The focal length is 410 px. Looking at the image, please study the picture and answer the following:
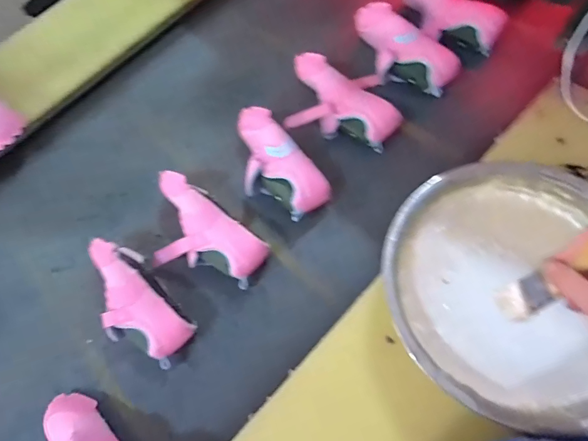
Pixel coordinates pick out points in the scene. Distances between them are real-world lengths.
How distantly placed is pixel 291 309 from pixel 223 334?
117 mm

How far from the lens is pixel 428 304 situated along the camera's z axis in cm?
57.0

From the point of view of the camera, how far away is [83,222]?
0.79m

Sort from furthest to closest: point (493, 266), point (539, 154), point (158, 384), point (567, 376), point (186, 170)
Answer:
point (186, 170) > point (539, 154) > point (158, 384) > point (493, 266) > point (567, 376)

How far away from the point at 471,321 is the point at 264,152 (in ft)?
1.41

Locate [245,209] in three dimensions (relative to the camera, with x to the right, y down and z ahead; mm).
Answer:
(-90, -21, 763)

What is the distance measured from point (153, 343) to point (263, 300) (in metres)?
0.18

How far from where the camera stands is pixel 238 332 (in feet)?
2.18

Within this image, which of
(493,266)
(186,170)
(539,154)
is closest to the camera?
(493,266)

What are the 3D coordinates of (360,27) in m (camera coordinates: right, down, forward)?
(0.145, -0.421, 0.883)

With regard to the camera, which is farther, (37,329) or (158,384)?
(37,329)

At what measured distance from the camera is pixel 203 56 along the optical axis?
98.1cm

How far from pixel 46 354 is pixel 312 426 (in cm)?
48.5

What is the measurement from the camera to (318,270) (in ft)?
2.28

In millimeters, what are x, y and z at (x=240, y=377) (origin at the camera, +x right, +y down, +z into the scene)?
(-83, 244, 641)

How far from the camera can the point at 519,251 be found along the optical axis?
63.5cm

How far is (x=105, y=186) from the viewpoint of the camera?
835 millimetres

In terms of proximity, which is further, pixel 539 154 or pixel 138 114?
pixel 138 114

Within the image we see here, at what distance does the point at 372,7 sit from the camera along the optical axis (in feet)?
2.80

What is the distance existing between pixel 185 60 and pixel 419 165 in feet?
2.02

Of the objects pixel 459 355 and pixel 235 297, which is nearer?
pixel 459 355

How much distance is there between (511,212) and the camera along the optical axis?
2.056 ft

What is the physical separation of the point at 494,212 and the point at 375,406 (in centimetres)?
34.0
